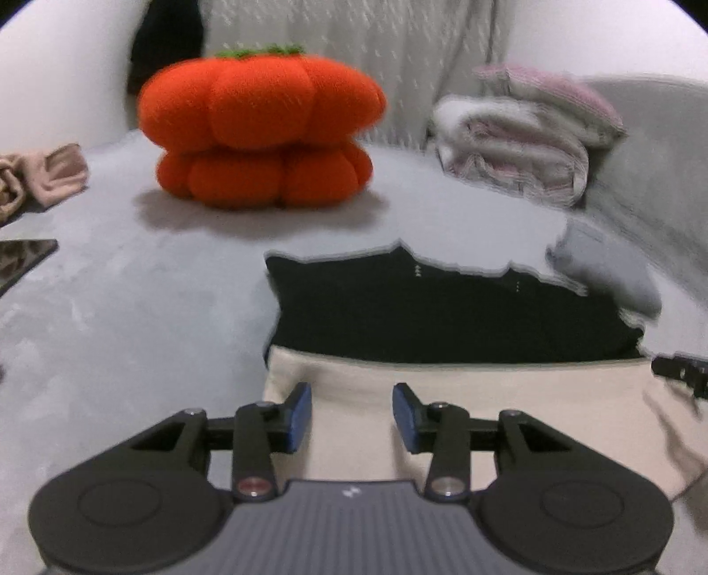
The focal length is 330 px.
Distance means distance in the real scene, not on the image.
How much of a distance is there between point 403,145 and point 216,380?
2356 millimetres

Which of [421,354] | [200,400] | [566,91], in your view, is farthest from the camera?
[566,91]

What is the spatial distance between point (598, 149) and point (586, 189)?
179 millimetres

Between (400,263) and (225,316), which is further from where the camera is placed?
(400,263)

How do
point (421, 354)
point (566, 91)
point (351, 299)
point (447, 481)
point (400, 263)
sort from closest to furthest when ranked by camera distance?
point (447, 481), point (421, 354), point (351, 299), point (400, 263), point (566, 91)

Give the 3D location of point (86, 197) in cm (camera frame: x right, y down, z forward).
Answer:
(-48.9, -21.0, 43.5)

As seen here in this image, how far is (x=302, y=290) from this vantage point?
0.796ft

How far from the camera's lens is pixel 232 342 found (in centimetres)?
21.3

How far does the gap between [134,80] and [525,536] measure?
2.661 meters

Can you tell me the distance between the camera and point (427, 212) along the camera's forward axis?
53.5 centimetres

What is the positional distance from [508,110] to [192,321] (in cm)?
103.3

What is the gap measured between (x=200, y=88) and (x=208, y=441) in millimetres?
369

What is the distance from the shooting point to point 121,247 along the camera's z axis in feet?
0.978

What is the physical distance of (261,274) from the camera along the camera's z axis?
291 mm

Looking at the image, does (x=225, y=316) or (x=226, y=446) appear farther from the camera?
(x=225, y=316)

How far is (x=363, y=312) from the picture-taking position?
0.237 m

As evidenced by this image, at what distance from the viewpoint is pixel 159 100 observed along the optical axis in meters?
0.280

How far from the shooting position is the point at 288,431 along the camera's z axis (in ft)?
0.306

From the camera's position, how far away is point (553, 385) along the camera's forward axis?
20.6cm

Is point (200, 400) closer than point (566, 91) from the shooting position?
Yes

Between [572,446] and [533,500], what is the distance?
2.9 centimetres

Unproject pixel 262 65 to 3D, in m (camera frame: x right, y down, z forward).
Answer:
(-0.103, -0.285, 0.295)

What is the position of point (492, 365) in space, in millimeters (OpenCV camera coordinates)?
(96, 37, 210)
